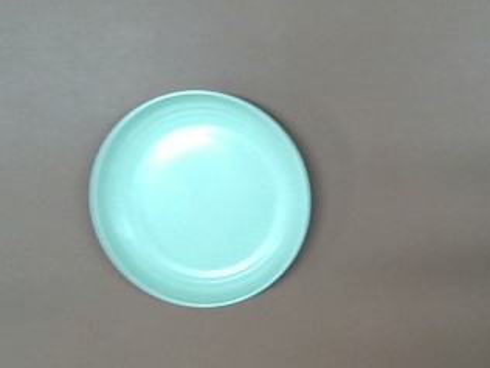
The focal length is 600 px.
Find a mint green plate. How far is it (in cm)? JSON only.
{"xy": [199, 179], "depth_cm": 56.6}
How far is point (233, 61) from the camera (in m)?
0.546
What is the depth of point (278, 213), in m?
0.569
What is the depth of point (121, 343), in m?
0.608
